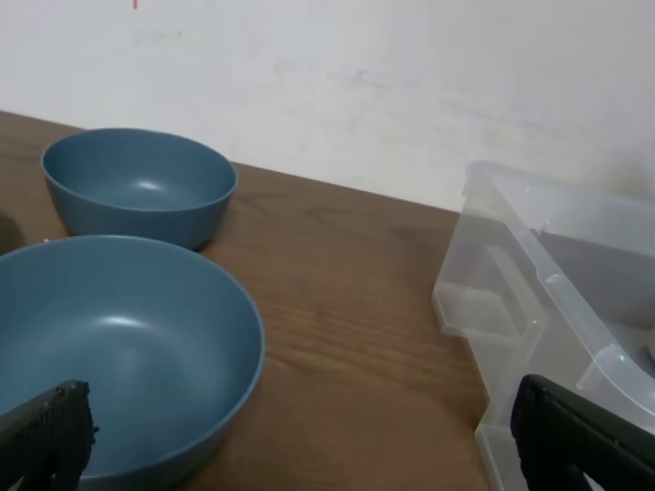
<question>depth check: the point at (360,334) vs the dark blue round bowl at (88,355), which is farther
Tell me briefly.</question>
<answer>Probably the point at (360,334).</answer>
<question>Does the point at (389,415) sit beyond the 70 cm mark from the camera?</question>
<answer>No.</answer>
<question>Which object, the point at (2,213) or the point at (513,232), has more distance to the camera? Tell me briefly.</question>
<answer>I'd go with the point at (2,213).</answer>
<question>I'm trying to figure out if the point at (449,153) or the point at (298,343) is closer to the camera. Which? Tell me briefly.</question>
<answer>The point at (298,343).</answer>
<question>What is the depth value of the point at (81,164)? Tell me briefly.</question>
<answer>41.6 cm.</answer>
